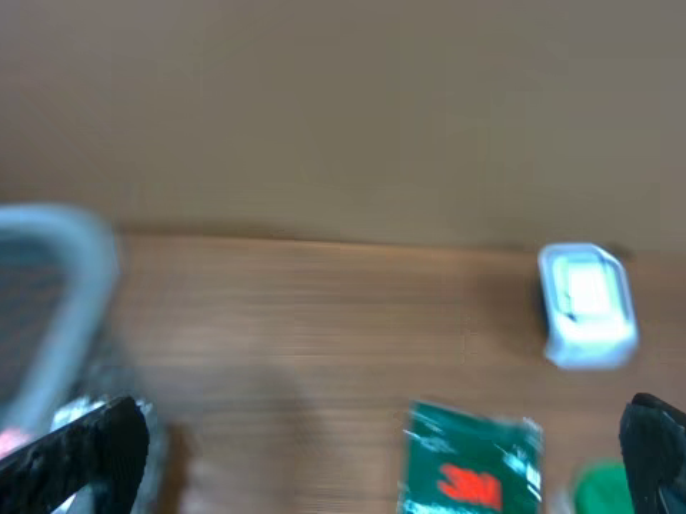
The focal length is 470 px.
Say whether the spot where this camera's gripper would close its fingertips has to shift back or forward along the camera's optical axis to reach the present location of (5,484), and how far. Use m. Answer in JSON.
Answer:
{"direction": "back", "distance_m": 0.028}

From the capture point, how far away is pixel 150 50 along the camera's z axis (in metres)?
0.475

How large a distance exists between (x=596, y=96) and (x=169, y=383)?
1.855 feet

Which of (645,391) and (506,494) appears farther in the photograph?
(645,391)

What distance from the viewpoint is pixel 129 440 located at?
0.090 m

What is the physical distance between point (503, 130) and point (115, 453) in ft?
1.639

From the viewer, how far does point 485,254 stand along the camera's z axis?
65.0cm

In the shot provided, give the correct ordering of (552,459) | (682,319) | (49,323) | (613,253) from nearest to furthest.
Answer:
1. (49,323)
2. (552,459)
3. (682,319)
4. (613,253)

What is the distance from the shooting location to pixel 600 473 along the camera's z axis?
0.447 meters

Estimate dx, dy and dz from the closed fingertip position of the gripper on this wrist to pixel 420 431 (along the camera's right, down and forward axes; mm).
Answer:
(75, 151, 389)

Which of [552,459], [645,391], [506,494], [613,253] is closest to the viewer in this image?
[506,494]

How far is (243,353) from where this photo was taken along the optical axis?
574 millimetres

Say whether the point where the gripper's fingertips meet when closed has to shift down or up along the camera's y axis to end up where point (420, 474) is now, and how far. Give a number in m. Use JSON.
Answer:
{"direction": "down", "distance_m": 0.183}

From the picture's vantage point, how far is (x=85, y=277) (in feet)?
0.967

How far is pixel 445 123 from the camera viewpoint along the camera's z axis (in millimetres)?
502

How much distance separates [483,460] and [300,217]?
38.0cm

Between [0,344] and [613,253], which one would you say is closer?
[0,344]

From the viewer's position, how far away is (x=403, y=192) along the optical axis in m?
0.590

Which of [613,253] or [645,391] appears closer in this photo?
[645,391]

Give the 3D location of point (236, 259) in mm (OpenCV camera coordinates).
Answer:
(-147, 3, 666)

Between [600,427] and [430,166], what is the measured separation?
1.171 feet

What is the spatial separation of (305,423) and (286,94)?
1.167ft

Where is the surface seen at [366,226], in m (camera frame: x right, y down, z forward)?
(0.034, -0.043, 0.647)

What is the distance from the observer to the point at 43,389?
0.249m

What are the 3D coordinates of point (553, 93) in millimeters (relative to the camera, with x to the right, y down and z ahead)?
(218, -169, 458)

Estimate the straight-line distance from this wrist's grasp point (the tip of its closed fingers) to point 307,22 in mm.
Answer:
423

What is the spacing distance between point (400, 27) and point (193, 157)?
0.973 ft
